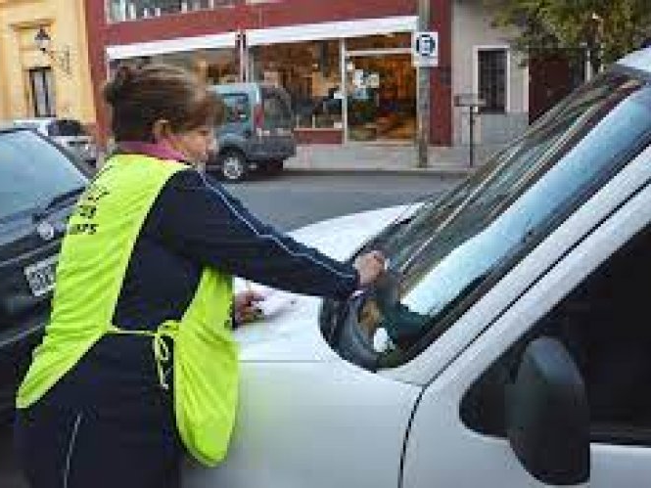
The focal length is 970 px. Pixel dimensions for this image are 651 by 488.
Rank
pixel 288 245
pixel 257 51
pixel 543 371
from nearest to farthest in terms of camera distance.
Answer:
pixel 543 371
pixel 288 245
pixel 257 51

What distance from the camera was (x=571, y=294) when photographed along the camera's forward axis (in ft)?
5.77

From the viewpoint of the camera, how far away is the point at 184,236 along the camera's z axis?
212 cm

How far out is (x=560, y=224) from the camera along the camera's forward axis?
5.94ft

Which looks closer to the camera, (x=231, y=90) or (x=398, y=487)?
(x=398, y=487)

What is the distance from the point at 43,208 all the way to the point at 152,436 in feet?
10.9

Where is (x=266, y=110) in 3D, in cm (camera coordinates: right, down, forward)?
(-121, -274, 2003)

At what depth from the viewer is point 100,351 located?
6.99 feet

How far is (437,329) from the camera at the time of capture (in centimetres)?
191

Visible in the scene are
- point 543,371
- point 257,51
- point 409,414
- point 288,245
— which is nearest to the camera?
point 543,371

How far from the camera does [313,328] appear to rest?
2.32 m

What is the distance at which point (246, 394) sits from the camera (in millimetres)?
2098

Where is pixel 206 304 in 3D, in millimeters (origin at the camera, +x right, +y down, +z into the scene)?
(-263, 134, 2146)

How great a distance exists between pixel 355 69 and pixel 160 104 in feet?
76.0

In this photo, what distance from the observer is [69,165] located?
5.61m

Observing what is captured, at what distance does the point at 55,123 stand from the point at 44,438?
2255cm

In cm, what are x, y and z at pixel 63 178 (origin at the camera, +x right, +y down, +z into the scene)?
(-147, -37, 547)

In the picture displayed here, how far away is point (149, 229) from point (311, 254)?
370mm

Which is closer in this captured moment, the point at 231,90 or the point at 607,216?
the point at 607,216

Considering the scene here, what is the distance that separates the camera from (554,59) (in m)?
18.6

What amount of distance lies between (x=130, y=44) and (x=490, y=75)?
13413 millimetres

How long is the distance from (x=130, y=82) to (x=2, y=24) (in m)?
37.3

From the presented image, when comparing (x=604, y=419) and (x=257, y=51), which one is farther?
(x=257, y=51)
